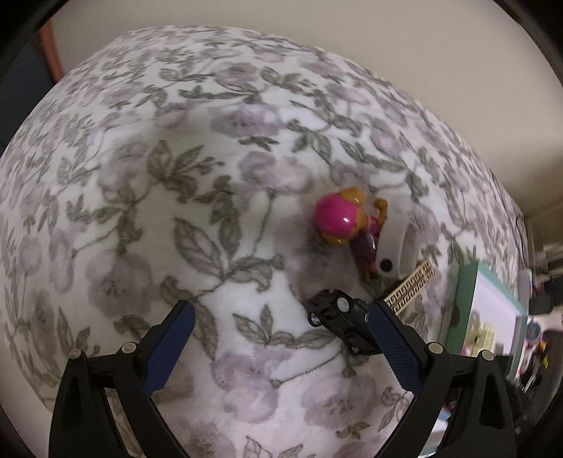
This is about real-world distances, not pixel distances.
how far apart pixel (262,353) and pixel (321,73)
About 0.357 metres.
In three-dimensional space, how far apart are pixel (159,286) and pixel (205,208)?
About 0.072 metres.
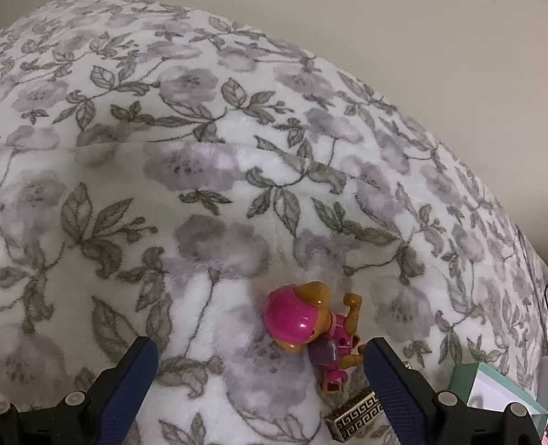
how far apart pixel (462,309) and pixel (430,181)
About 0.156 metres.
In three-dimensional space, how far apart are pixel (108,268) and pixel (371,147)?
About 0.276 metres.
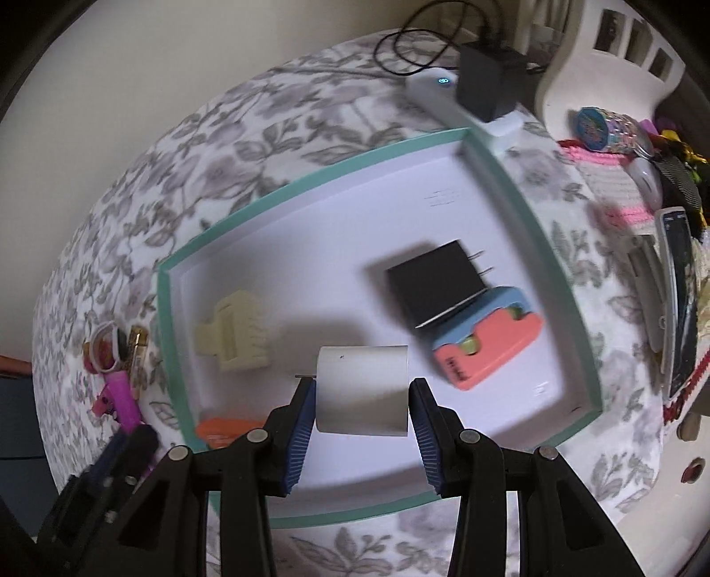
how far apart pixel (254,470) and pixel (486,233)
About 0.196 metres.
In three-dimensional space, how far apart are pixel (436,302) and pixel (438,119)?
About 0.189 metres.
